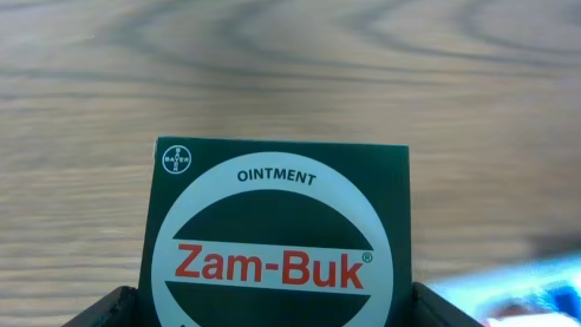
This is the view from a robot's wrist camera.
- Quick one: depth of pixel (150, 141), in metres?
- 0.289 metres
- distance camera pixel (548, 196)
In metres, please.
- 0.319 metres
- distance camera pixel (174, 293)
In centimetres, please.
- 8.2 centimetres
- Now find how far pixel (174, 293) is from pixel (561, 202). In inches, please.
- 13.3 inches
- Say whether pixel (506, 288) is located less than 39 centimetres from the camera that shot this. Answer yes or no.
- Yes
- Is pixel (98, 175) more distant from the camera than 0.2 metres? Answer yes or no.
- Yes
